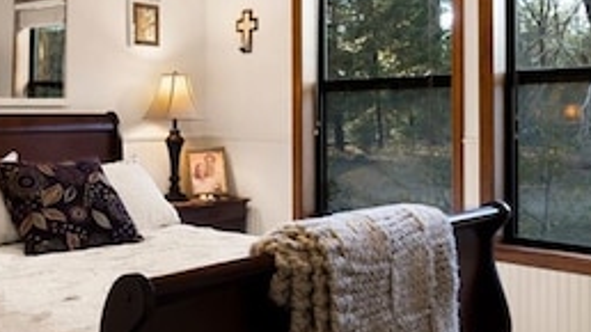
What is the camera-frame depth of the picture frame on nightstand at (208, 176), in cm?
401.6
